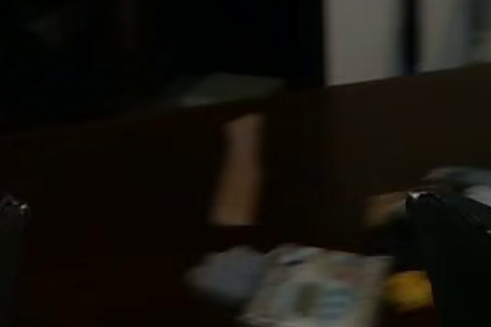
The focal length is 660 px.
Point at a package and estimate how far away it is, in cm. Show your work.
Position in the image: (314, 311)
Opposite edges: (256, 294), (378, 319)
Span in pixels = sqrt((378 - 256)^2 + (319 - 294)^2) = 125 px
Actual span ≈ 6.9 cm
Distance = focal length * actual span / span in pixels = 660 * 6.9 / 125 = 36.4 cm
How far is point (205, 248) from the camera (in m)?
0.456
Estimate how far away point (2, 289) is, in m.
0.096
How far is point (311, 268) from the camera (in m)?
0.394
